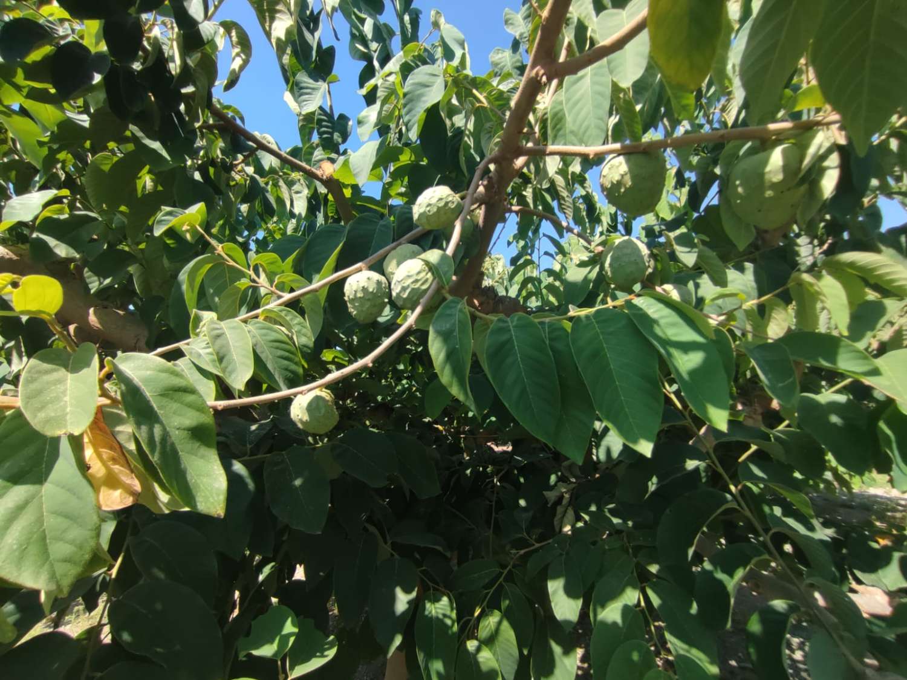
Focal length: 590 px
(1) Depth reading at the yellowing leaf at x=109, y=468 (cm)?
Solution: 50.0 centimeters
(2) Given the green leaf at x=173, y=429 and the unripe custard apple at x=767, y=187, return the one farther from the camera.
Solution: The unripe custard apple
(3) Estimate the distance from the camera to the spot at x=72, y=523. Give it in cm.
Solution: 40.5 centimeters
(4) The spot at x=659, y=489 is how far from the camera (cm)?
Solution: 80.9 centimeters
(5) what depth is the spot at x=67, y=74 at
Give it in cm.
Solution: 80.7 centimeters
